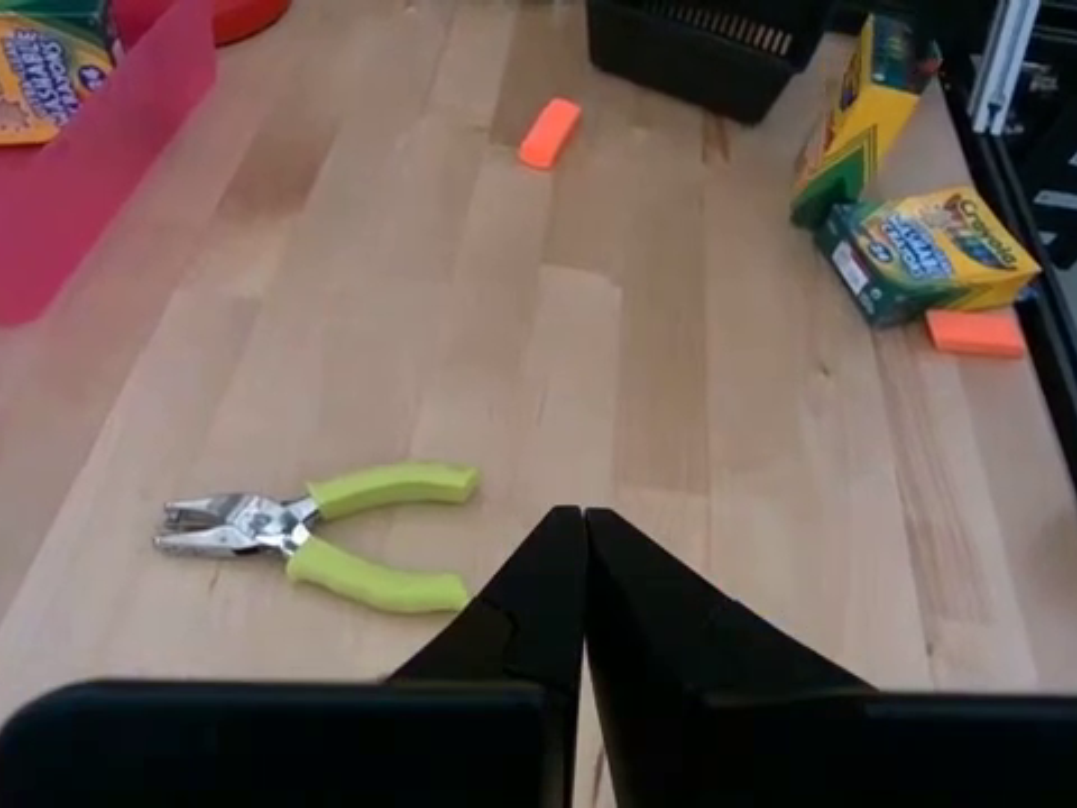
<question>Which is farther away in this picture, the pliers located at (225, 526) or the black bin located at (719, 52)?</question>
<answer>black bin</answer>
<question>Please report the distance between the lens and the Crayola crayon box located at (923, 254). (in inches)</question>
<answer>16.1</answer>
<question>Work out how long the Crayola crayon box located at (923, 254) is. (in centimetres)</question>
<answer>10.6</answer>
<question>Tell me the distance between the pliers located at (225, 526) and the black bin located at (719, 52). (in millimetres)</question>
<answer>416</answer>
